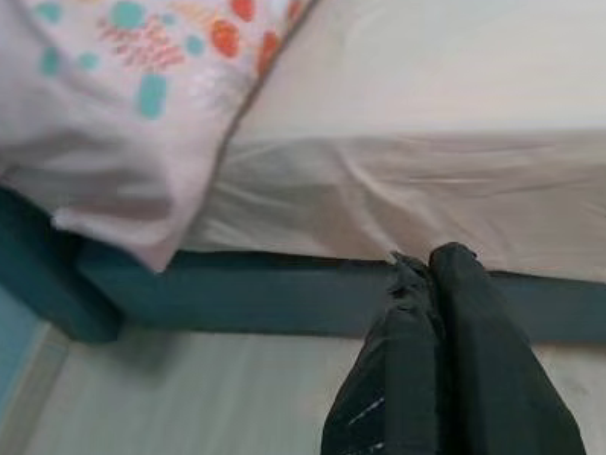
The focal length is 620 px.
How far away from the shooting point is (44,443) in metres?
0.939

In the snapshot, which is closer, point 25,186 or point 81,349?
point 25,186

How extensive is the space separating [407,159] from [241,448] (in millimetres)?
503

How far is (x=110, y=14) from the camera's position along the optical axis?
0.538 m

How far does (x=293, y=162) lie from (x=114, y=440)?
54.5 centimetres

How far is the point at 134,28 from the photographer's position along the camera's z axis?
1.757ft

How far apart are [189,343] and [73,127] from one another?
1.719ft

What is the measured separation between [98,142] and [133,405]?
53.2 cm

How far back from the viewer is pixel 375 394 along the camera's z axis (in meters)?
0.071

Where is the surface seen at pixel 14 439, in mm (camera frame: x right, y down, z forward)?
(-404, 299, 925)

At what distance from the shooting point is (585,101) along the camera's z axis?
1.753ft

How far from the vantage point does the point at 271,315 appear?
88.9cm

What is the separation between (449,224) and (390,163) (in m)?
0.091

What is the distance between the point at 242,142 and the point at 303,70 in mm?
100

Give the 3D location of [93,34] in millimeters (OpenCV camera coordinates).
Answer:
(-172, -161, 530)

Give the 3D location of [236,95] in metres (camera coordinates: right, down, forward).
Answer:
(-0.059, -0.121, 0.572)

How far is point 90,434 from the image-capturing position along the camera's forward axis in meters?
0.930

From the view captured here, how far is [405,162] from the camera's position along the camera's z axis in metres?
0.573

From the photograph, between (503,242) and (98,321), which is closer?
(503,242)

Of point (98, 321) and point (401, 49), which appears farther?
point (98, 321)

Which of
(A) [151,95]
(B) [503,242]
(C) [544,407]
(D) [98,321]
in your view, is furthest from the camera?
(D) [98,321]

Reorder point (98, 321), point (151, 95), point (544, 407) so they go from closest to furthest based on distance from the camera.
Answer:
point (544, 407) → point (151, 95) → point (98, 321)

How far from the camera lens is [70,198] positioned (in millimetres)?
611
